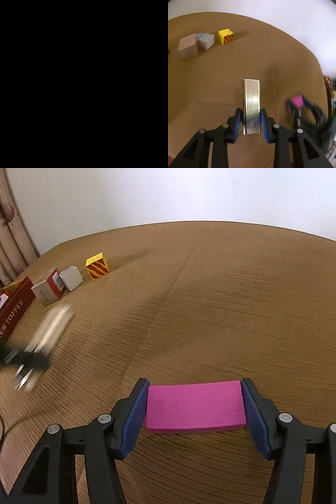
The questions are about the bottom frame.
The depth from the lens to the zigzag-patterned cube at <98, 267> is 270 millimetres.
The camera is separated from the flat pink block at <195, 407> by 101 millimetres.
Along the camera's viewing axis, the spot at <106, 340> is 185 millimetres out.
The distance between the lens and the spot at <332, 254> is 193 millimetres.
